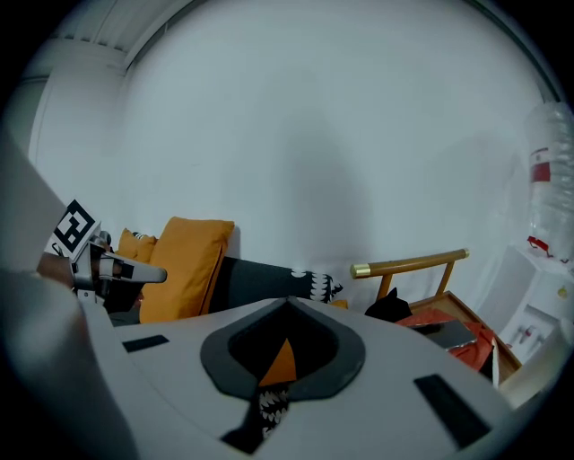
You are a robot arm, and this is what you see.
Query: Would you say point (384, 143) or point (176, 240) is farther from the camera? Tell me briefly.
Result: Of the two, point (384, 143) and point (176, 240), the farther is point (176, 240).
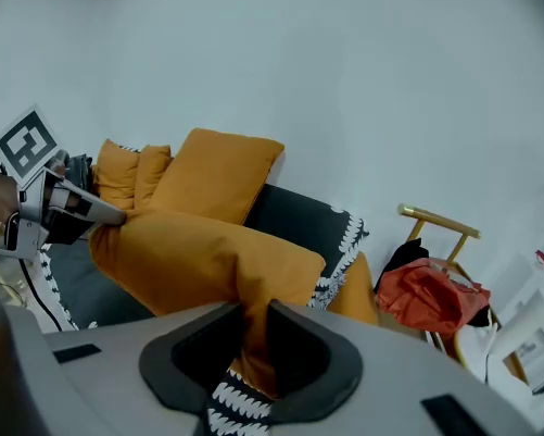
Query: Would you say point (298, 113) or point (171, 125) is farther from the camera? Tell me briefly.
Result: Of the two, point (298, 113) and point (171, 125), the farther is point (171, 125).
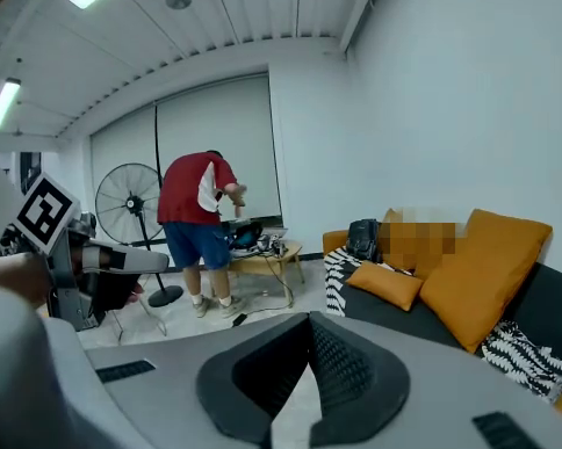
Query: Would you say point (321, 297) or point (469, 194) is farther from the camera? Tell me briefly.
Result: Of the two, point (321, 297) and point (469, 194), the farther is point (321, 297).
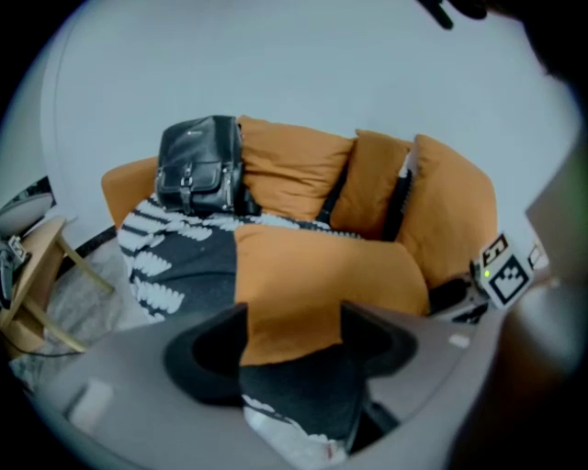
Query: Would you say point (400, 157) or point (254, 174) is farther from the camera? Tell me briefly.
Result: Of the two, point (400, 157) and point (254, 174), the farther is point (254, 174).
